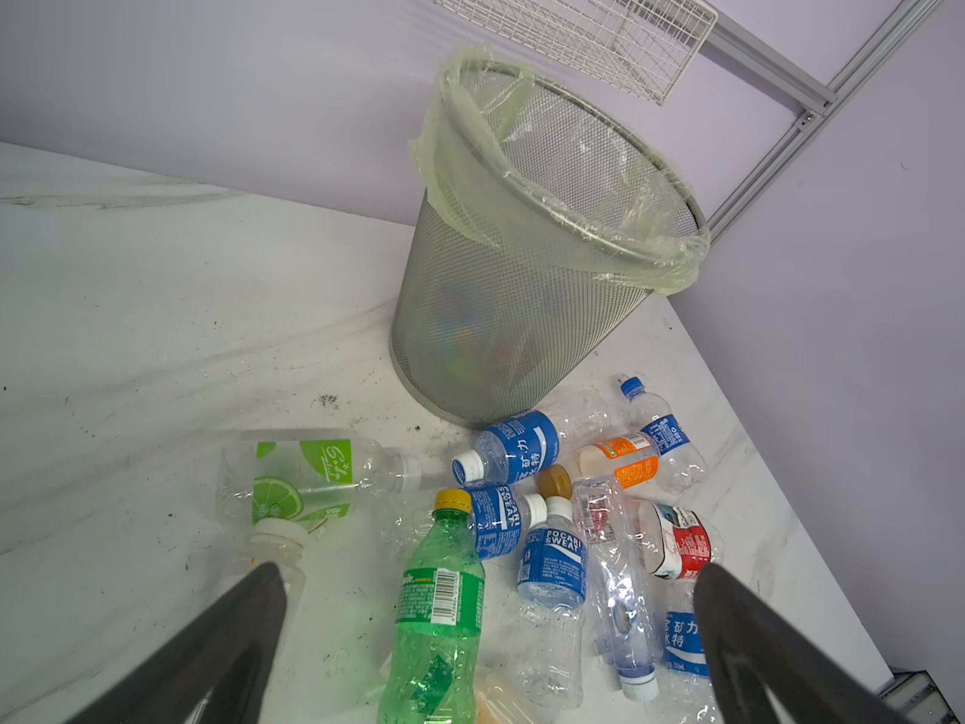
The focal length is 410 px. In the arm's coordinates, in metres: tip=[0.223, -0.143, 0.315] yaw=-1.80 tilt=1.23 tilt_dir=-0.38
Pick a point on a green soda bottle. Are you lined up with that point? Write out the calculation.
Green soda bottle: at (429, 692)
Where the gripper would land if lowered vertically: (325, 701)
Error right in the image ≈ 0.051 m
Error up in the image ≈ 0.000 m
Image right, in the arm's axes = (cos(yaw), sin(yaw)) = (cos(-1.80), sin(-1.80)) = (-0.227, -0.974)
Image up, in the arm's axes = (-sin(yaw), cos(yaw)) = (0.974, -0.227)
Move = error right × image right + error up × image up = 0.051 × (-0.227, -0.974) + 0.000 × (0.974, -0.227) = (-0.012, -0.050) m
Goal = tip + move = (0.223, -0.143) + (-0.012, -0.050) = (0.211, -0.193) m
Length of the move = √((-0.012)² + (-0.050)²) = 0.051 m
Lined up (within 0.02 m)? 0.051 ≥ 0.02, so no
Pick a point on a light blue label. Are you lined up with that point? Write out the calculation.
Light blue label: at (682, 639)
Where the gripper would land if lowered vertically: (325, 701)
Error right in the image ≈ 0.319 m
Error up in the image ≈ 0.048 m
Image right, in the arm's axes = (cos(yaw), sin(yaw)) = (cos(-1.80), sin(-1.80)) = (-0.227, -0.974)
Image up, in the arm's axes = (-sin(yaw), cos(yaw)) = (0.974, -0.227)
Move = error right × image right + error up × image up = 0.319 × (-0.227, -0.974) + 0.048 × (0.974, -0.227) = (-0.026, -0.322) m
Goal = tip + move = (0.223, -0.143) + (-0.026, -0.322) = (0.197, -0.465) m
Length of the move = √((-0.026)² + (-0.322)²) = 0.323 m
Lined up (within 0.02 m)? 0.323 ≥ 0.02, so no
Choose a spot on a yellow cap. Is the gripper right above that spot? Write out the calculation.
Yellow cap: at (453, 499)
Where the gripper would land if lowered vertically: (325, 701)
Error right in the image ≈ 0.060 m
Error up in the image ≈ 0.118 m
Image right, in the arm's axes = (cos(yaw), sin(yaw)) = (cos(-1.80), sin(-1.80)) = (-0.227, -0.974)
Image up, in the arm's axes = (-sin(yaw), cos(yaw)) = (0.974, -0.227)
Move = error right × image right + error up × image up = 0.060 × (-0.227, -0.974) + 0.118 × (0.974, -0.227) = (0.101, -0.085) m
Goal = tip + move = (0.223, -0.143) + (0.101, -0.085) = (0.324, -0.228) m
Length of the move = √(0.101² + (-0.085)²) = 0.132 m
Lined up (within 0.02 m)? 0.132 ≥ 0.02, so no
